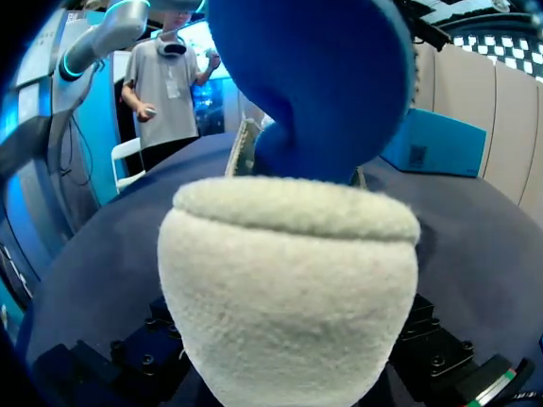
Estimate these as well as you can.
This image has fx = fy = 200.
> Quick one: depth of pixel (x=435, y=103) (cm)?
Approximately 139.8 cm.
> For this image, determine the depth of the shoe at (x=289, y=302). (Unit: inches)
Roughly 1.5 in.
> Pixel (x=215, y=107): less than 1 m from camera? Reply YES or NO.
NO.
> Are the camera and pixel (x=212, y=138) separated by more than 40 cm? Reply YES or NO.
YES.
